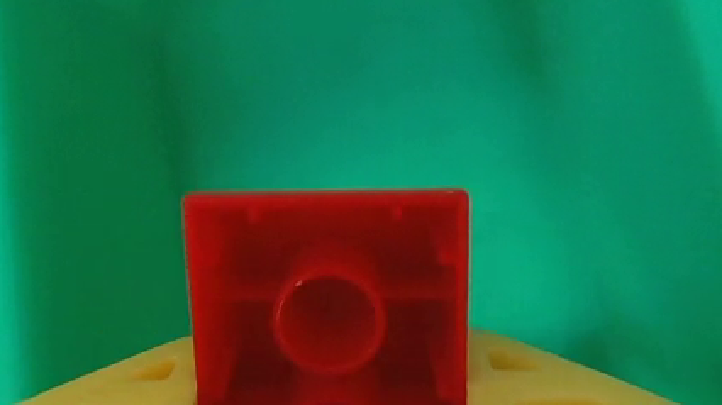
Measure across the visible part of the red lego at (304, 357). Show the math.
True size ≈ 2.6 cm
Opposite edges: (195, 357), (465, 357)
Size in pixels = 465 - 195 = 270 px
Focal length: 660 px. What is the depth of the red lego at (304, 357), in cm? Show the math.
Depth = focal length × true size / size in pixels = 660 × 2.6 / 270 = 6.4 cm
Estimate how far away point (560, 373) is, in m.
0.07
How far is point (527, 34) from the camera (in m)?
0.16
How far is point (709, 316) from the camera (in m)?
0.10
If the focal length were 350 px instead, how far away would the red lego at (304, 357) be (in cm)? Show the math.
Depth = focal length × true size / size in pixels = 350 × 2.6 / 270 = 3.4 cm
